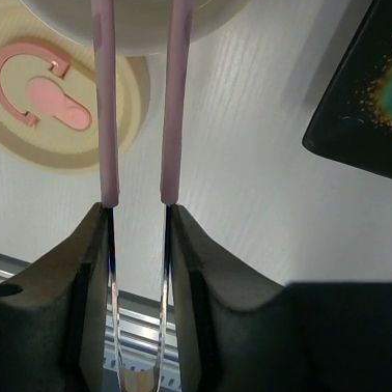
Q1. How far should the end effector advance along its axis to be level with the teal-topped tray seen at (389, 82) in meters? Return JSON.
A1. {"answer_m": 0.065}

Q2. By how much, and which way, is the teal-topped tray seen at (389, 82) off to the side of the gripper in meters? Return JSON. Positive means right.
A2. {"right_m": 0.115}

